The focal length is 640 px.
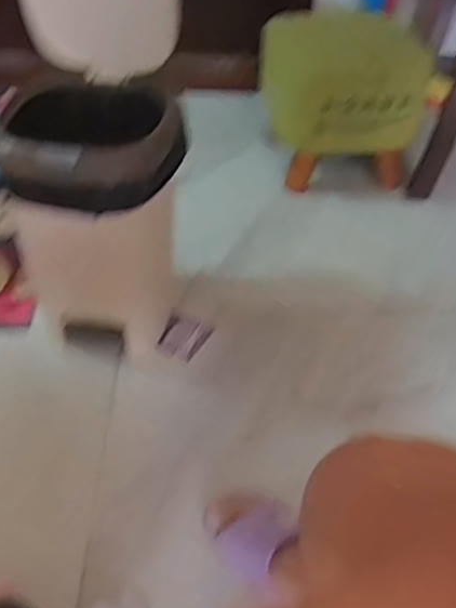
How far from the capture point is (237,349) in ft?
3.457

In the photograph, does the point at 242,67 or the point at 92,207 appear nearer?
the point at 92,207

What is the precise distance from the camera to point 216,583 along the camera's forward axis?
2.695 ft

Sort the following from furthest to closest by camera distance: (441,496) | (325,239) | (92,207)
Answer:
(325,239), (92,207), (441,496)

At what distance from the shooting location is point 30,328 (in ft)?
3.390

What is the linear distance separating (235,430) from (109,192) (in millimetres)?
395

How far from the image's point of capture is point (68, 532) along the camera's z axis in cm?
84.8

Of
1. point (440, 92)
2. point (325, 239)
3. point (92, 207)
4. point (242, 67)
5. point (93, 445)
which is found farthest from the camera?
point (242, 67)

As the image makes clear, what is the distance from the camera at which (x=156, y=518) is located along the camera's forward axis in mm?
859

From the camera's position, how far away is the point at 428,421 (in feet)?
3.408

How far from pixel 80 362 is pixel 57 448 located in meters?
0.130

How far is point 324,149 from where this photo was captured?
4.436ft

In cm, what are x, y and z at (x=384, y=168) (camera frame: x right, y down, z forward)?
(32.2, -28.0, 131.8)

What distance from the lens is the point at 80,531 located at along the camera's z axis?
850mm

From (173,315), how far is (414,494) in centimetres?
72.3

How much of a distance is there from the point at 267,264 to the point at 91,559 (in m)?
0.709

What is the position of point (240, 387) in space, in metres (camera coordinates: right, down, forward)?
(0.019, 0.131, 1.013)

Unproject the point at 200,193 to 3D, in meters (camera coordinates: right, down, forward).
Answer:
(-0.058, -0.232, 1.341)

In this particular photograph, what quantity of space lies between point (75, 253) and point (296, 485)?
1.487 ft

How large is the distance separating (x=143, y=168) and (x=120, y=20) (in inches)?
8.78

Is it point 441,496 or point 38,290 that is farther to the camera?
point 38,290

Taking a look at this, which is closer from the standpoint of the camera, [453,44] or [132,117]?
[132,117]

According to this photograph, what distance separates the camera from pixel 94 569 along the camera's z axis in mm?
822
